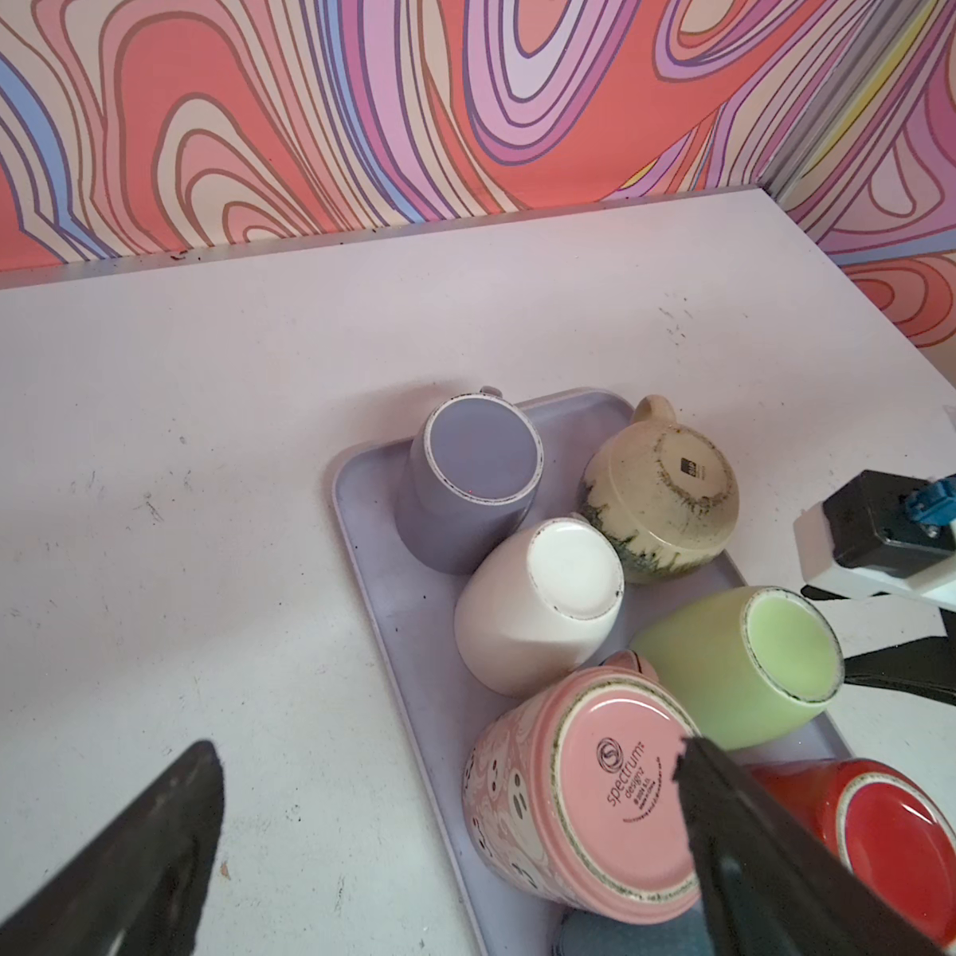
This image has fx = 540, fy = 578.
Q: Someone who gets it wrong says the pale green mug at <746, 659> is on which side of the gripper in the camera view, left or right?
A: Left
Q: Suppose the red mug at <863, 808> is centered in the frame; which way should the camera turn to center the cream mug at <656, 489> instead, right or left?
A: Left
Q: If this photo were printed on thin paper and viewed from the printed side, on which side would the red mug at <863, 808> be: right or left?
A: Right
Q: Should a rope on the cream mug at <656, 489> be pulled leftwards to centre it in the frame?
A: Yes
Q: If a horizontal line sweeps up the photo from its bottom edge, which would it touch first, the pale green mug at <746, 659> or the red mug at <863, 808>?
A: The red mug
